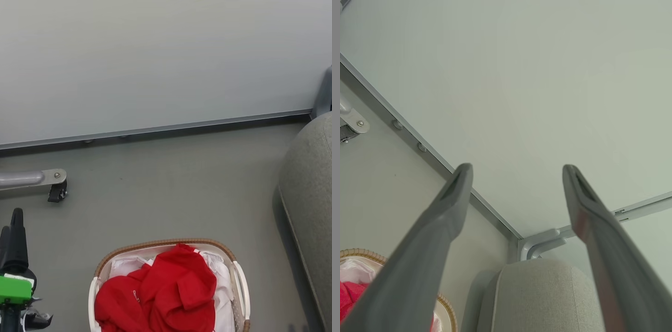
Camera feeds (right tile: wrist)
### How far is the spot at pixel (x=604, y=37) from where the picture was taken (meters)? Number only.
0.469

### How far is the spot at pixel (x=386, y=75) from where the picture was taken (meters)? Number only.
0.573

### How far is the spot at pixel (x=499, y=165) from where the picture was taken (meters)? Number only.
0.733

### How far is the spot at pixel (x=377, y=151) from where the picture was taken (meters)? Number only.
0.630

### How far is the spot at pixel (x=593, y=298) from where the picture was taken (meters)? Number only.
0.571

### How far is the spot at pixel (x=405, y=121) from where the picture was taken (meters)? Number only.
0.659

